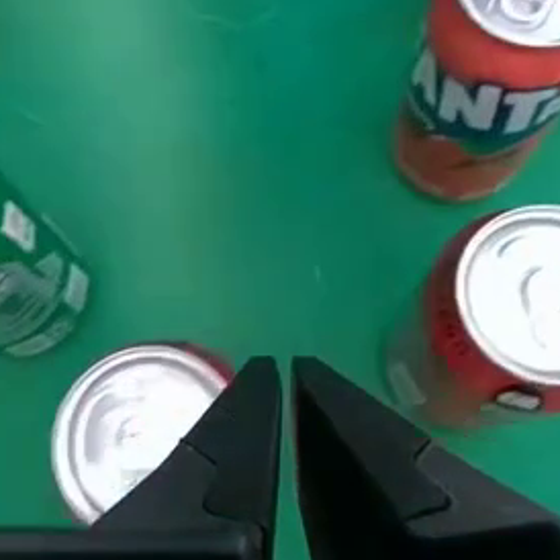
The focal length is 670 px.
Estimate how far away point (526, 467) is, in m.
0.294
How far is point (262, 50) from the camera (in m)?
0.367
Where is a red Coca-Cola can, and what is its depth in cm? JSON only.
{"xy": [514, 342], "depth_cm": 18.9}
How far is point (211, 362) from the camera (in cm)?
19.9
